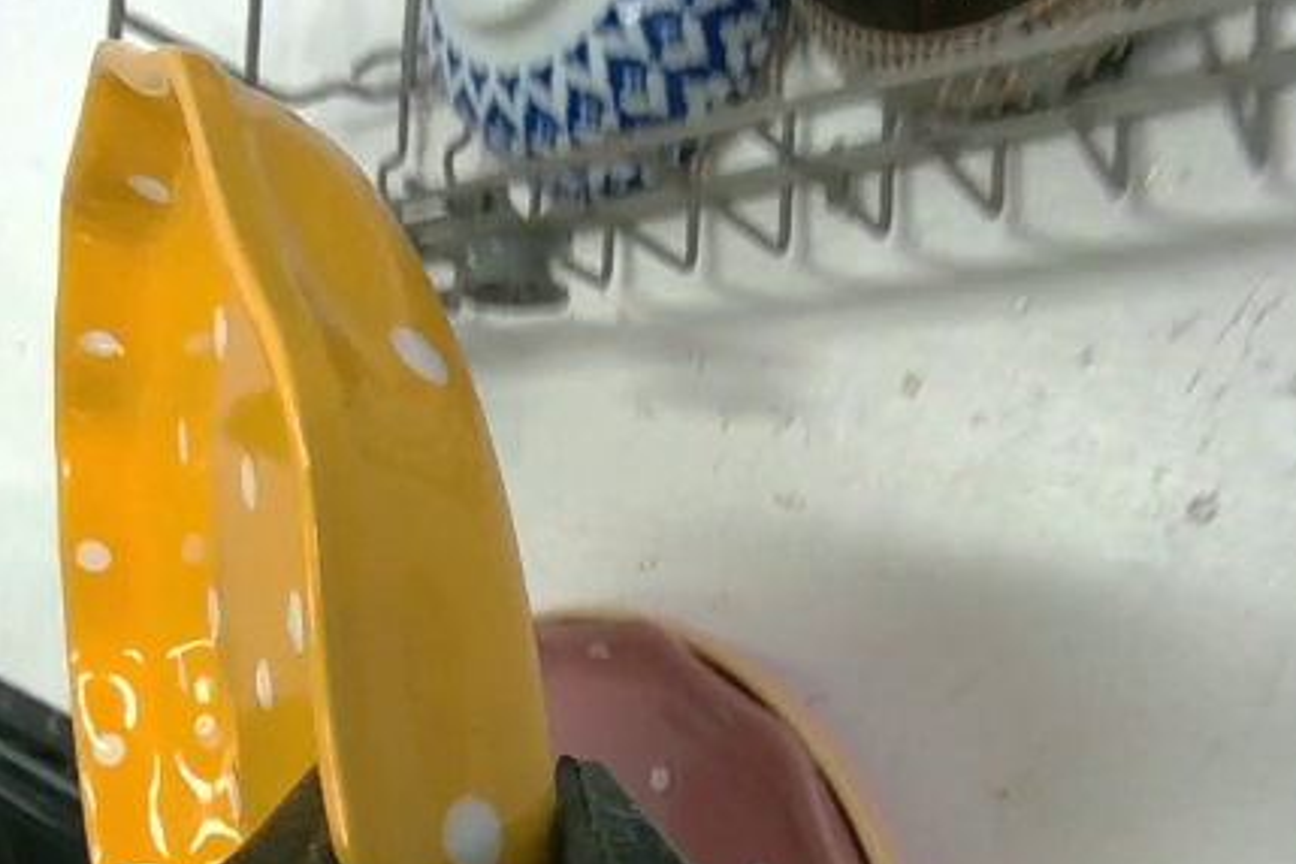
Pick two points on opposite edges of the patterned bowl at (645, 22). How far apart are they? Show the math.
Actual size ≈ 10.1 cm
Edge pixels: (427, 22), (780, 22)
Apparent size = 780 - 427 = 353 px
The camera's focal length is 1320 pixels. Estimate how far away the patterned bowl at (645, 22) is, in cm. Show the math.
Distance = focal length · actual size / apparent size = 1320 · 10.1 / 353 = 37.8 cm
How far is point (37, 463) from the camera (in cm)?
59.5
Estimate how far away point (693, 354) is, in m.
0.39
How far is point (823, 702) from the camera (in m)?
0.36
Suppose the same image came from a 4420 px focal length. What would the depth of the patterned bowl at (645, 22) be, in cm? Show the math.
Distance = focal length · actual size / apparent size = 4420 · 10.1 / 353 = 126.5 cm
